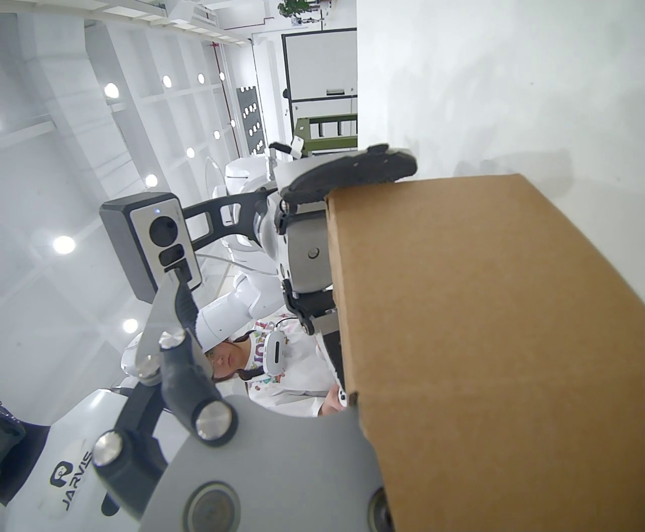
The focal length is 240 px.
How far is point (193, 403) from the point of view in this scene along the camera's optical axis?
6.2 centimetres

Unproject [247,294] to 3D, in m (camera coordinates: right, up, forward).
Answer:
(-0.146, -0.089, 0.516)

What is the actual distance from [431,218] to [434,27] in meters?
0.150

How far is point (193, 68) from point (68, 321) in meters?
5.598

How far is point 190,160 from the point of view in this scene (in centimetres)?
537.0

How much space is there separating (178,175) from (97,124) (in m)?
1.675

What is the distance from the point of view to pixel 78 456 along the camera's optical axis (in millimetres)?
294

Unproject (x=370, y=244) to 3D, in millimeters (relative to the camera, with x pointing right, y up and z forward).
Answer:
(16, 3, 72)

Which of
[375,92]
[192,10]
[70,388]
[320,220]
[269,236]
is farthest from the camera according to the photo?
[192,10]

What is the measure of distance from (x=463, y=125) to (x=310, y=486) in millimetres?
165

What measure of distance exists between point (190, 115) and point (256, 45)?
7.287 feet

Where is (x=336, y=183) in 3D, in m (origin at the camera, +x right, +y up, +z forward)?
(0.008, 0.027, 0.093)

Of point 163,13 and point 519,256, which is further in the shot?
point 163,13

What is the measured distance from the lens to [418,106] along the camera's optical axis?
18.2 centimetres

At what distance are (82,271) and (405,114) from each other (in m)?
4.896

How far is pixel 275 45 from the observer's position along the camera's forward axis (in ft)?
16.999

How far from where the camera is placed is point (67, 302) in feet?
10.449

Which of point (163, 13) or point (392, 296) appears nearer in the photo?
point (392, 296)

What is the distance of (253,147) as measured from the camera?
6744 millimetres

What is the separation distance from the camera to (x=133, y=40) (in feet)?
12.843

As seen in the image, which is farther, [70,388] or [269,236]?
[70,388]

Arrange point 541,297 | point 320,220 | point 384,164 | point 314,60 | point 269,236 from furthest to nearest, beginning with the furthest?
point 314,60
point 269,236
point 320,220
point 384,164
point 541,297

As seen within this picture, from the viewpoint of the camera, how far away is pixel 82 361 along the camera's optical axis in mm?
3287
